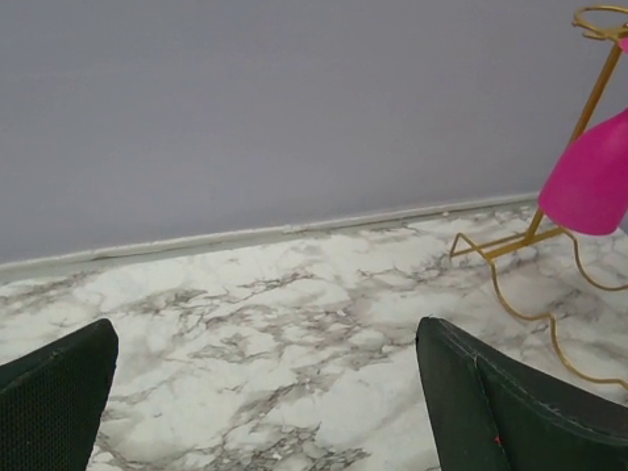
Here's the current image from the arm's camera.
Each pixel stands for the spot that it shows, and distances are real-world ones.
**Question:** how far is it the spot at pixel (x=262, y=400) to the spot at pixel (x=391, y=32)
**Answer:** 17.8 inches

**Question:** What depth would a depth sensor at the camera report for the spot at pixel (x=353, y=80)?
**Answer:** 25.9 inches

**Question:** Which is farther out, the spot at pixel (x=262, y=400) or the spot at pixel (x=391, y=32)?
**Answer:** the spot at pixel (x=391, y=32)

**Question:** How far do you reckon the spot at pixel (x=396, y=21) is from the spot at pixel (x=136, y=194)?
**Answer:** 15.0 inches

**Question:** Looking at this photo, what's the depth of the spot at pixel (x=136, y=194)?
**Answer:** 25.6 inches

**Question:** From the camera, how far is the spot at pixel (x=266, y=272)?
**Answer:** 26.7 inches

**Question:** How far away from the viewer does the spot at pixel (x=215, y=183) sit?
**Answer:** 26.9 inches

